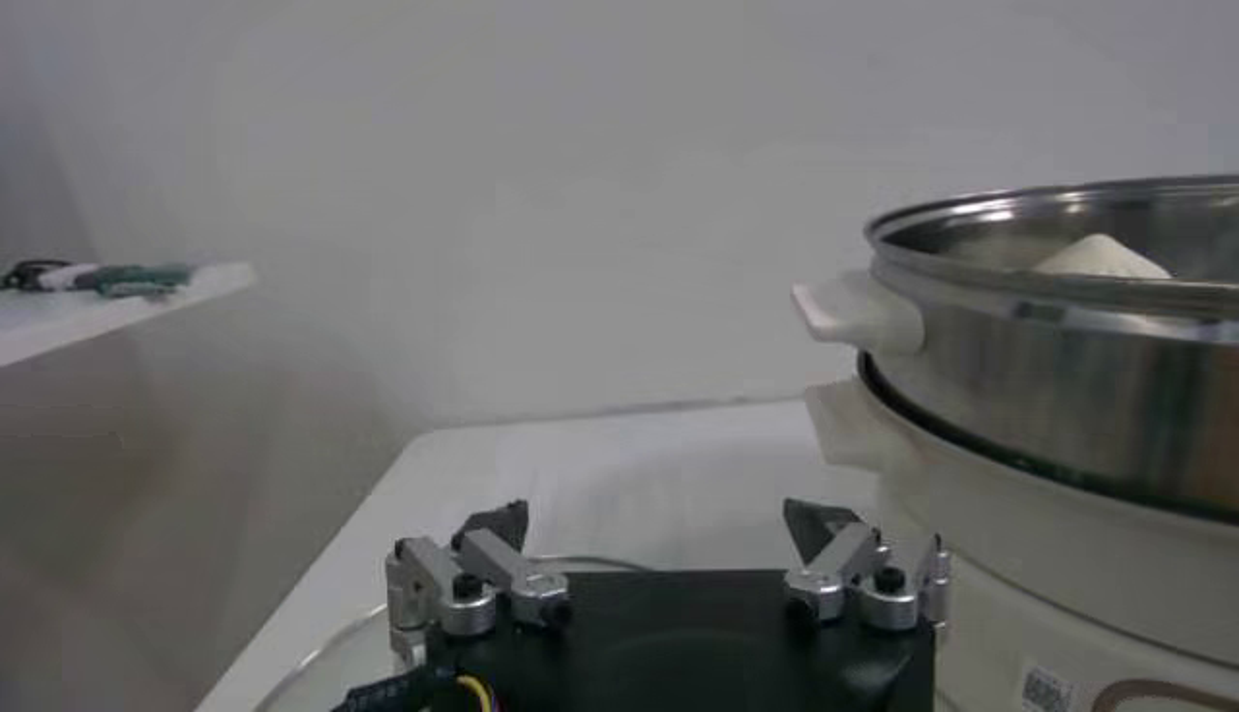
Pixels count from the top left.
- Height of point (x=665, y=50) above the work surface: 13.7 inches
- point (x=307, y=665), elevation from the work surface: 0.0 inches
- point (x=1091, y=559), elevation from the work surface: 5.0 inches
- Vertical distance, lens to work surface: 11.0 inches
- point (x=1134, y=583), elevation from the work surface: 4.9 inches
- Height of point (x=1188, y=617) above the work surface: 4.6 inches
